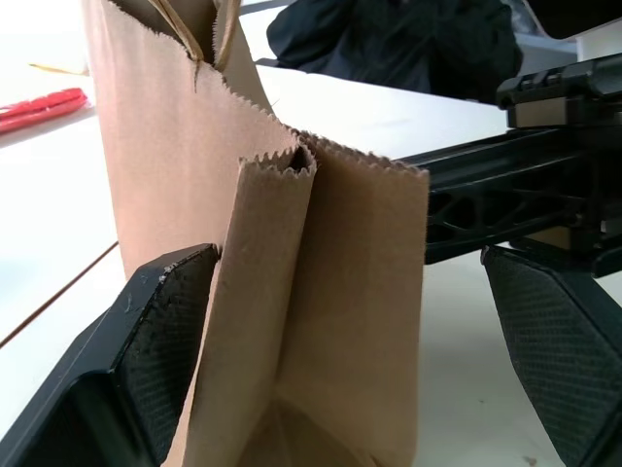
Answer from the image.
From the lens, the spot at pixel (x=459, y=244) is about 9.7 centimeters away.
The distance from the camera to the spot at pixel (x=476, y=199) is 9.4 centimeters.
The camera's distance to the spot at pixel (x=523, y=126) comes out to 11.8 centimeters.
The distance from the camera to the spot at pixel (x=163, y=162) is 12.7 centimeters.
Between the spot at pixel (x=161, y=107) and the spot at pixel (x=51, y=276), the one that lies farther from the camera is the spot at pixel (x=51, y=276).
